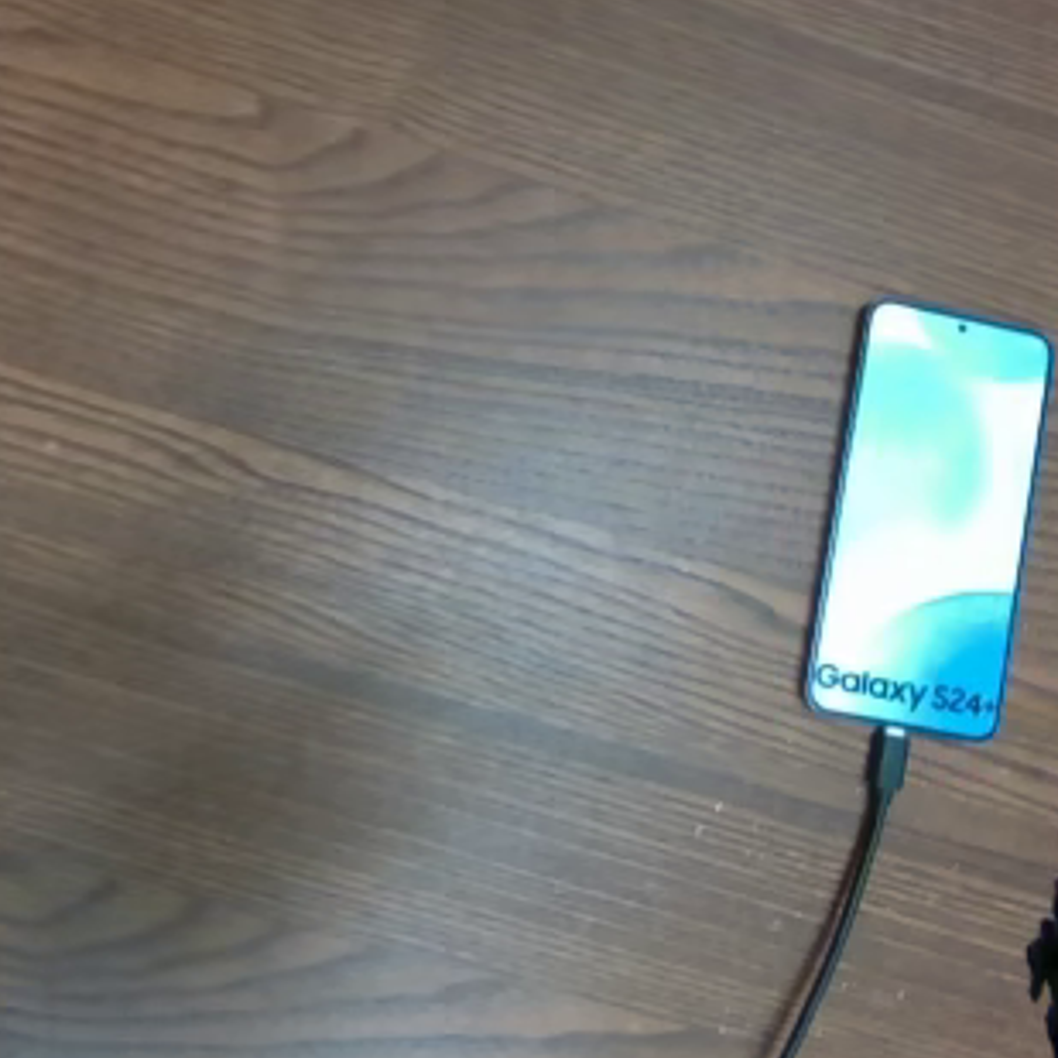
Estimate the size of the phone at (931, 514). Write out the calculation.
Real span ≈ 15.6 cm
Opposite edges: (897, 723), (965, 315)
Span in pixels = √((965 − 897)² + (723 − 315)²) = 414 px
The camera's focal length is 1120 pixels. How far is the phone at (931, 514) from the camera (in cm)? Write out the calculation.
Depth = focal length × real span / span in pixels = 1120 × 15.6 / 414 = 42.2 cm
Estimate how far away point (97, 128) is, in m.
0.40
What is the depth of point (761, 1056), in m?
0.41
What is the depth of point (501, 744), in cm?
40.2
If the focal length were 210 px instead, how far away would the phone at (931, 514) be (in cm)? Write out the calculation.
Depth = focal length × real span / span in pixels = 210 × 15.6 / 414 = 7.9 cm
